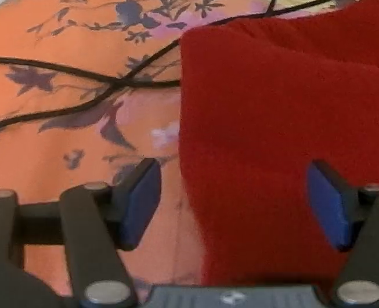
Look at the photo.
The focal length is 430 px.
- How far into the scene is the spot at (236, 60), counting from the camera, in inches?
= 9
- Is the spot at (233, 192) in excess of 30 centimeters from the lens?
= No
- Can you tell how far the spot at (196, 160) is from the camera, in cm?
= 21
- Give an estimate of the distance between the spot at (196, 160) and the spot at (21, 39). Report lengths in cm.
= 16
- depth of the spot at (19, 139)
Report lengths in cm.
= 24
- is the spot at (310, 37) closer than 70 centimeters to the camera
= Yes
